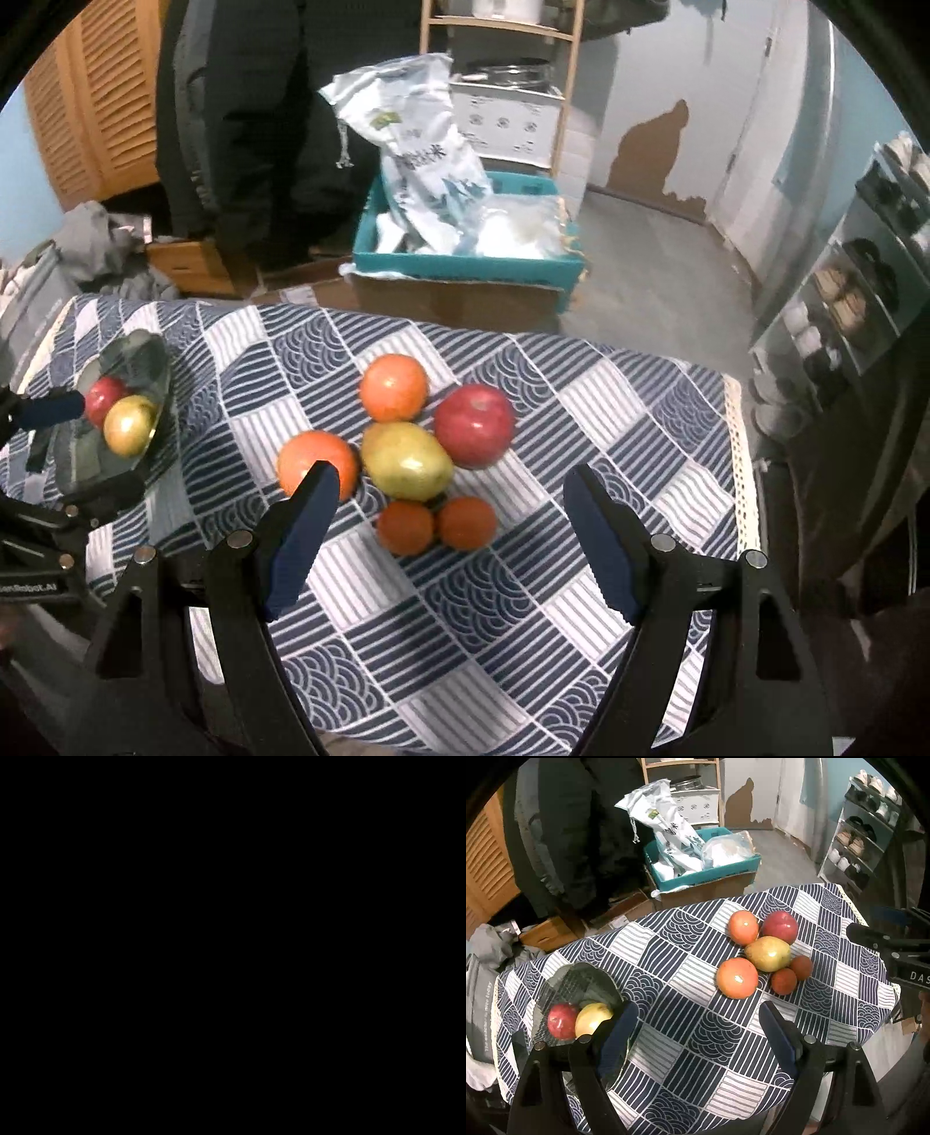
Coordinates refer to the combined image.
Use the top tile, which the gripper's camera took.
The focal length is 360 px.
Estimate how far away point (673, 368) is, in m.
0.352
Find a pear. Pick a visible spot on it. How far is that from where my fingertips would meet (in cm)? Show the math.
Where the fingertips would meet: at (452, 474), depth ≈ 12.9 cm
Pear: at (406, 460), depth ≈ 25.7 cm
Ahead = object depth − fingertip depth = 25.7 − 12.9 = 12.8 cm
Right of the fingertips ≈ -3.2 cm
Down from the fingertips ≈ 2.5 cm
Total distance = √(ahead² + right² + down²) = √(12.8² + (-3.2)² + 2.5²) = 13.4 cm
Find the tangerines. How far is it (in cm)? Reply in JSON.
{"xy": [406, 528], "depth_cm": 25.1}
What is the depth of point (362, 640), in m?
0.218
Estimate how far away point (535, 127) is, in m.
0.564
